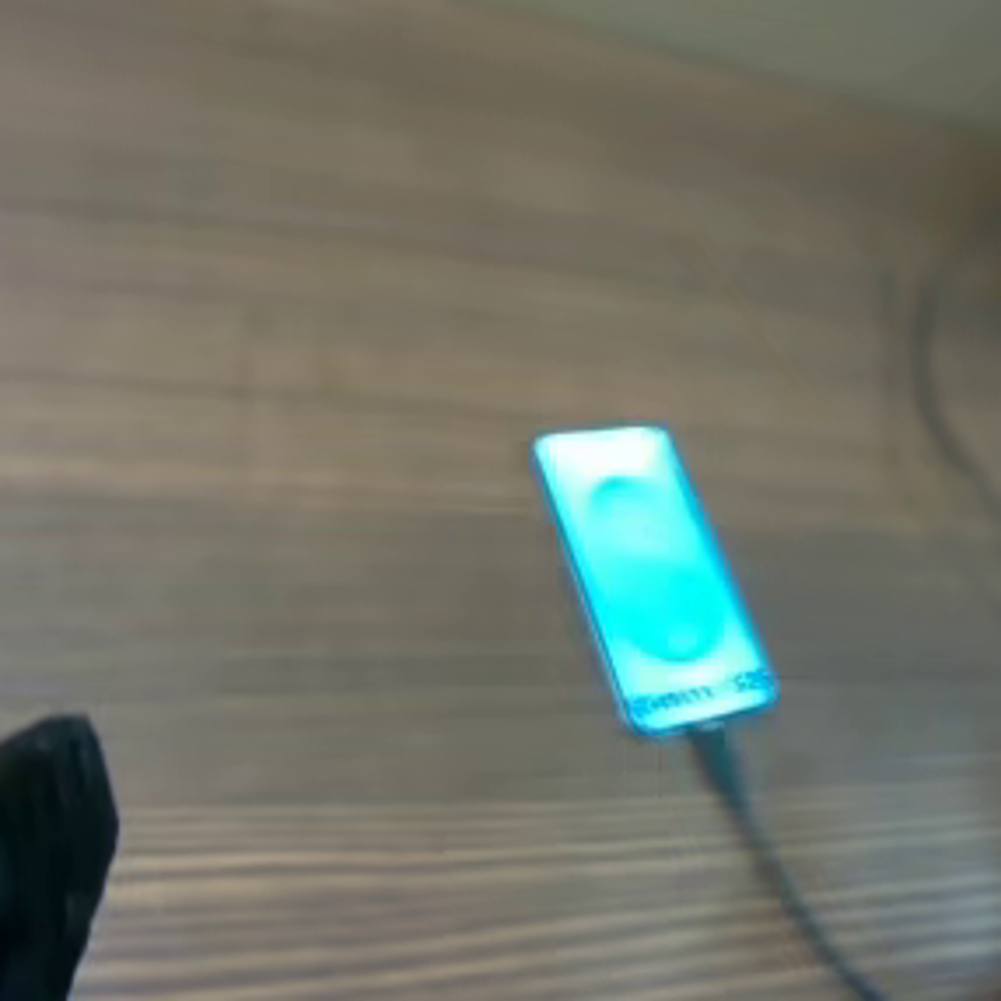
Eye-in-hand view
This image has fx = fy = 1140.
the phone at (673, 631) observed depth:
48.4cm.
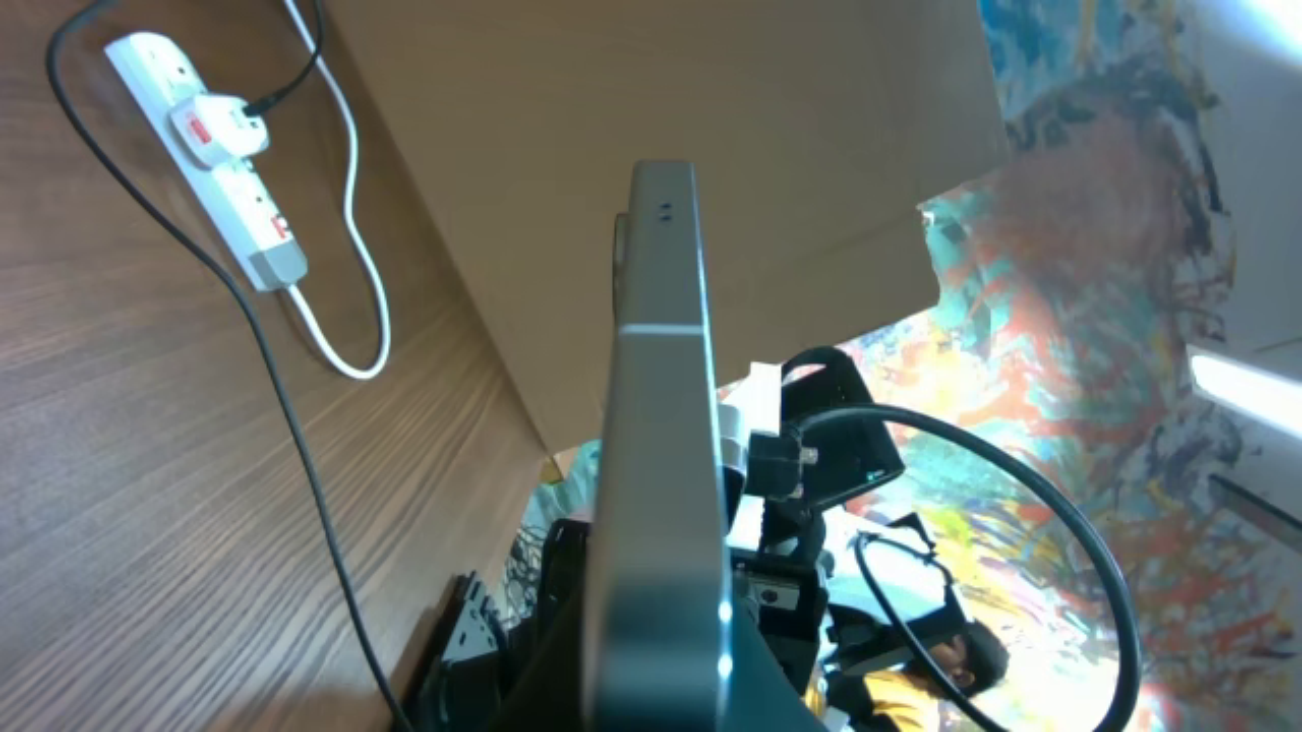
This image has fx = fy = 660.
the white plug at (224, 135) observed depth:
48.9cm.
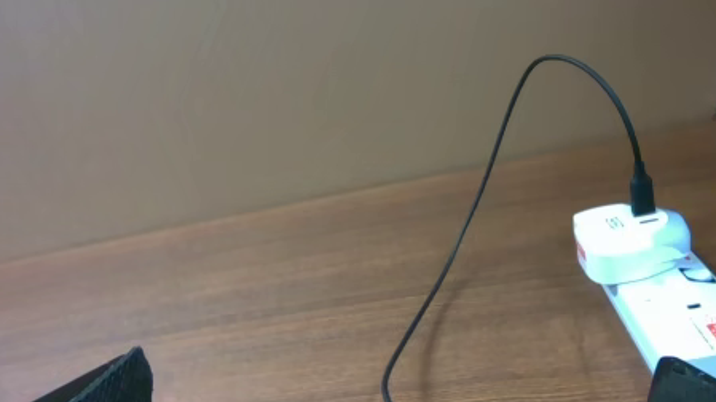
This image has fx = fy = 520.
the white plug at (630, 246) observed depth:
33.1cm.
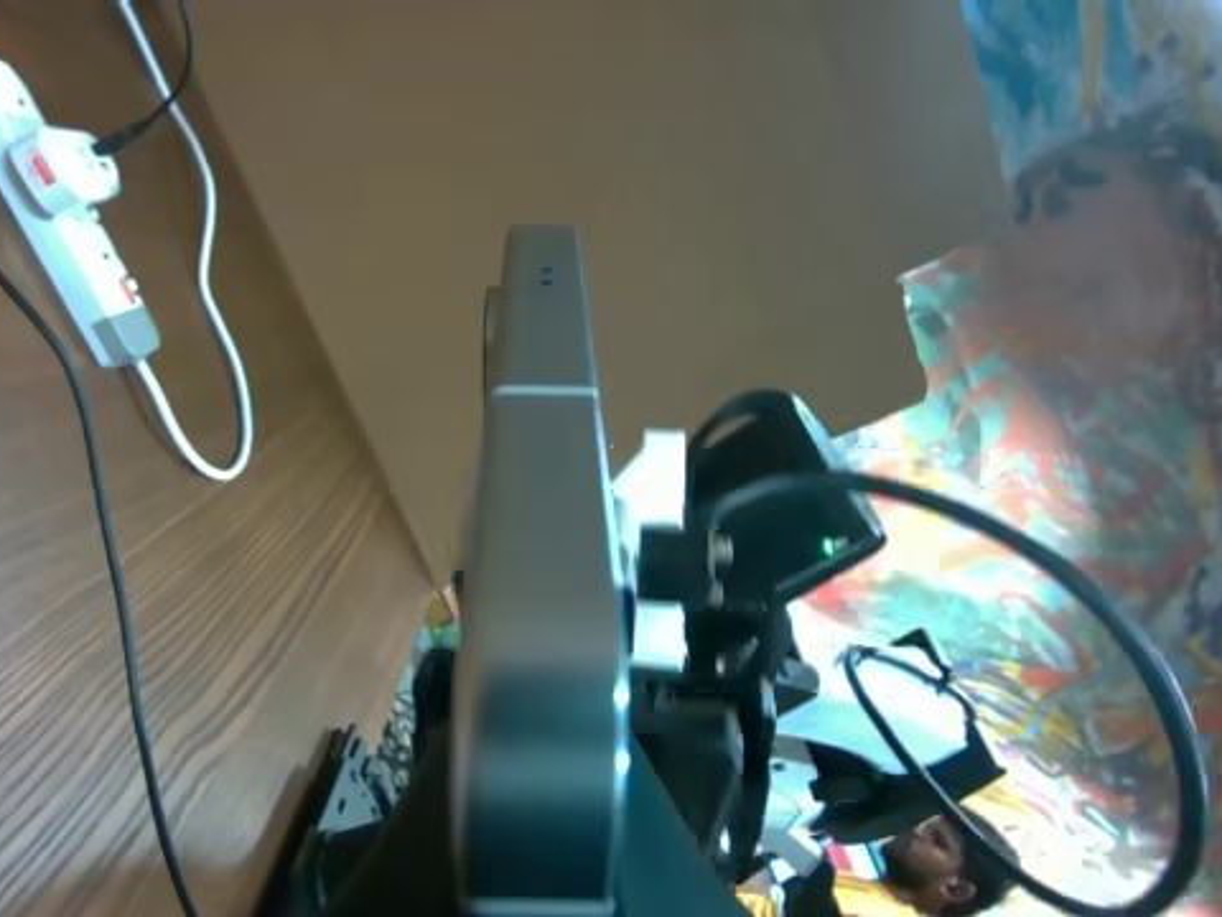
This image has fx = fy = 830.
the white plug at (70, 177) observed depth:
50.8cm.
